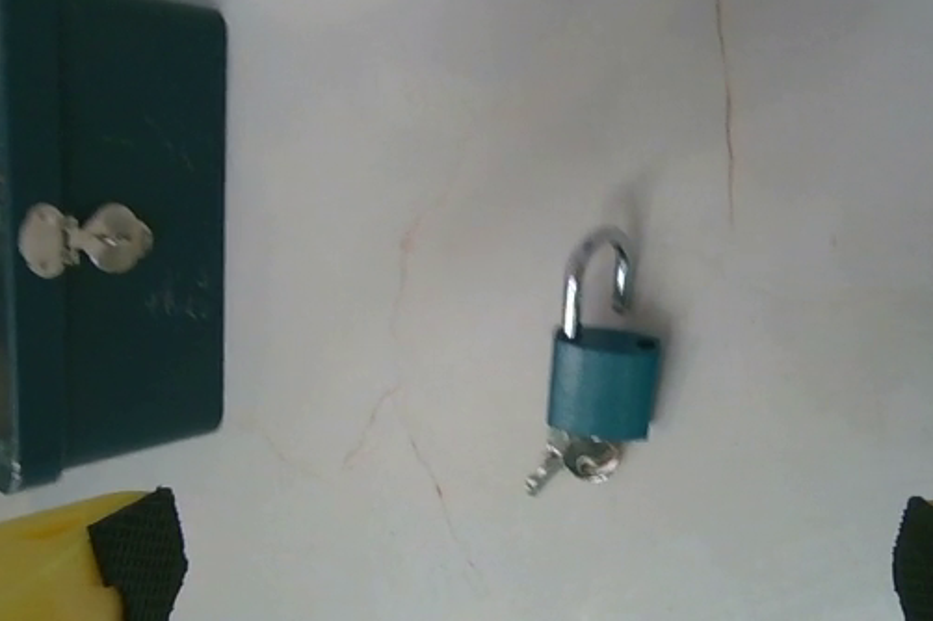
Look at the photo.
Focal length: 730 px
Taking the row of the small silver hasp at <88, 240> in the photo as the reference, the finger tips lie below it.
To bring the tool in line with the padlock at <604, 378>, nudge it right.
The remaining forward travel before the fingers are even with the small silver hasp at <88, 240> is 14.7 cm.
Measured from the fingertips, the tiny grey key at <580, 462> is 9.0 cm away.
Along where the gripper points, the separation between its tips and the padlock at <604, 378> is 6.8 cm.
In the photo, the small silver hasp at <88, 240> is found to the left of the gripper.
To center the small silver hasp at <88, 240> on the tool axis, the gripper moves 14.8 cm left and 2.5 cm down.
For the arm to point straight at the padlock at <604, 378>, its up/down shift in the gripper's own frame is 2.3 cm down.
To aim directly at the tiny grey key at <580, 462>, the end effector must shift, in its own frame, down.
